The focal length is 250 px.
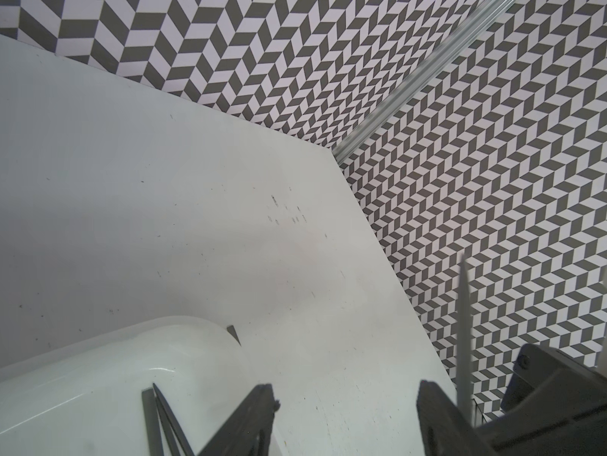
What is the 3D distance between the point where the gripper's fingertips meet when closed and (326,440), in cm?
26.2

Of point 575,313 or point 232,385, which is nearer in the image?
point 232,385

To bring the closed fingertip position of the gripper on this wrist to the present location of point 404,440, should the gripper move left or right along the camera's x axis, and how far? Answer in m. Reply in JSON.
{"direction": "right", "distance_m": 0.148}

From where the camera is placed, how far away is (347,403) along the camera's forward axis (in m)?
0.33

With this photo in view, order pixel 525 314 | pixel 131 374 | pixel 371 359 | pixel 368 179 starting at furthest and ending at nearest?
pixel 368 179
pixel 525 314
pixel 371 359
pixel 131 374

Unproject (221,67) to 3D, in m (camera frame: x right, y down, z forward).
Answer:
(-0.115, -0.217, 0.404)

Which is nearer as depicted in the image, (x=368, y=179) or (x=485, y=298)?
(x=485, y=298)

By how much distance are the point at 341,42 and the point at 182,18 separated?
25.0cm

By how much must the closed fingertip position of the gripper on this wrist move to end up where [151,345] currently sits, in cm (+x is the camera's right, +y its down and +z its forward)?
(-12.5, 2.8, 11.1)

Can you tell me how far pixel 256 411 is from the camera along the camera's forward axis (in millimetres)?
75

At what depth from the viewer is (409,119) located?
651 millimetres

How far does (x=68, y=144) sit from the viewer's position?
0.924 ft

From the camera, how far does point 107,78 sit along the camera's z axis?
34.0 cm

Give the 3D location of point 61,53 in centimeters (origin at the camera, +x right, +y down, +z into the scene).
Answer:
(-25.2, -17.0, 31.6)

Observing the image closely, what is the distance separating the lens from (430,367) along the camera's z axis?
534 millimetres

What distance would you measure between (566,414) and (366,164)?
695 mm

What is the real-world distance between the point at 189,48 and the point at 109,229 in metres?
0.24

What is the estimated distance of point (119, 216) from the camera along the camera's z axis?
273mm

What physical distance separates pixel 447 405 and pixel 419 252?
0.66 meters

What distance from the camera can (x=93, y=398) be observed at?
0.19m

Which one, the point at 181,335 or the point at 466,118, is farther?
the point at 466,118

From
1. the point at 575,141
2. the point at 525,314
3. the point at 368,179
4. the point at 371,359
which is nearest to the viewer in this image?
the point at 371,359

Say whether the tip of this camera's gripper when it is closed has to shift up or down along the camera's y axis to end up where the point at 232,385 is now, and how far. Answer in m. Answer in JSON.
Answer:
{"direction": "down", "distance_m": 0.072}

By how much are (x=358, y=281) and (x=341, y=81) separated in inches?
15.25

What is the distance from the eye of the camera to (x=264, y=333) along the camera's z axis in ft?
1.00

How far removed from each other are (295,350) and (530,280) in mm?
550

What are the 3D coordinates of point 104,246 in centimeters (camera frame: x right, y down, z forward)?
(-17.4, 1.7, 24.9)
